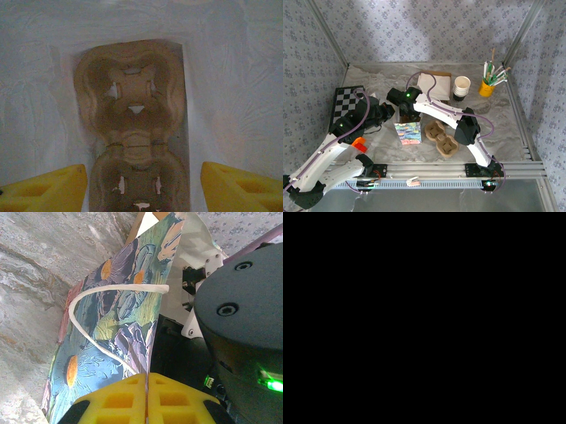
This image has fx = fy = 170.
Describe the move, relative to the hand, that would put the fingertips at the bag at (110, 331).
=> left: 29 mm, up: 3 mm, forward: 52 mm
